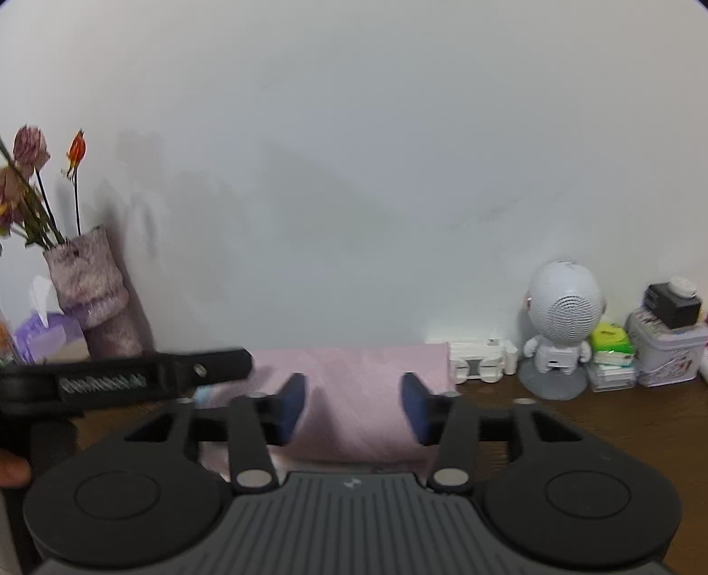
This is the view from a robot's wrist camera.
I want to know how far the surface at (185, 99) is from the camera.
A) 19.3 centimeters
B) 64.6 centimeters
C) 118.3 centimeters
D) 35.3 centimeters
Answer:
D
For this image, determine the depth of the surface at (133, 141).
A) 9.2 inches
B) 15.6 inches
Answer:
B
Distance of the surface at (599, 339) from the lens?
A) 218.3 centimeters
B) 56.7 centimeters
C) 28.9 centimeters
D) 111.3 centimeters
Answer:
C
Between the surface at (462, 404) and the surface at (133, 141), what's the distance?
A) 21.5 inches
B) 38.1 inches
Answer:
A
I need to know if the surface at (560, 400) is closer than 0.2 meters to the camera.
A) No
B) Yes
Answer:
A
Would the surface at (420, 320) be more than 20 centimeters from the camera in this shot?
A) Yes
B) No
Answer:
A
